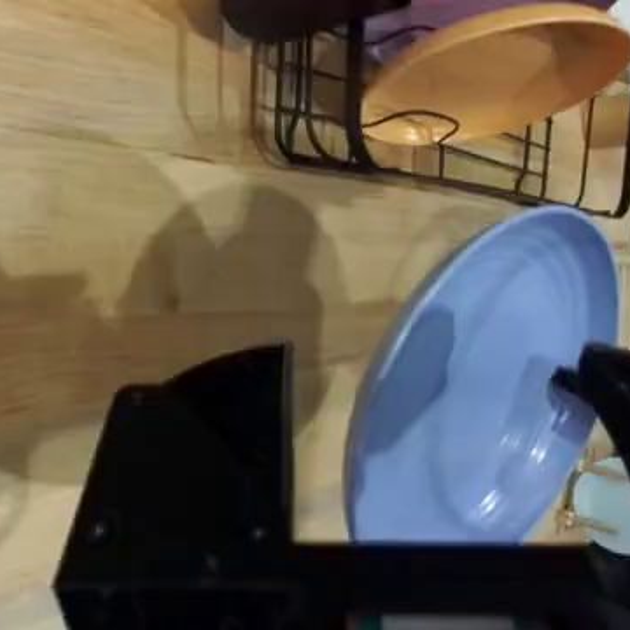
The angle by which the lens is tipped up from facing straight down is 46 deg.
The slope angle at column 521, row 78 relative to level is 73 deg.
